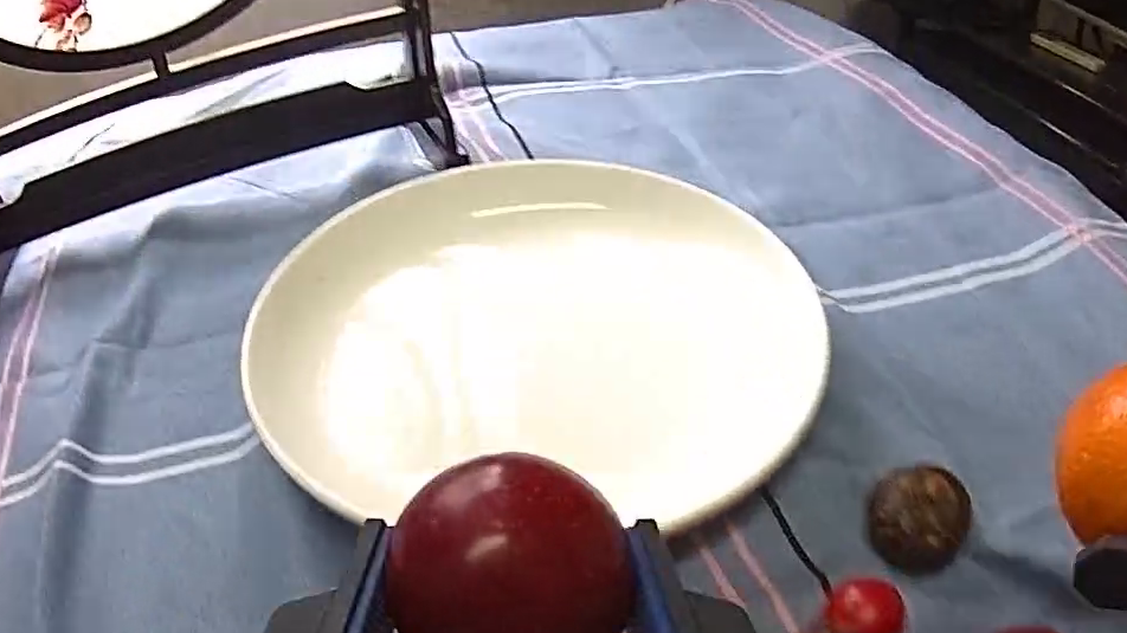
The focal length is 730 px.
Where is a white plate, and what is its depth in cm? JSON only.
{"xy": [612, 323], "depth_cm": 34.3}
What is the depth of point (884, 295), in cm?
35.4
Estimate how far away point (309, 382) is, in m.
0.32
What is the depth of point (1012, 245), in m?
0.38
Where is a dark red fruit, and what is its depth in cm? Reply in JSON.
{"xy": [507, 557], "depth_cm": 9.5}
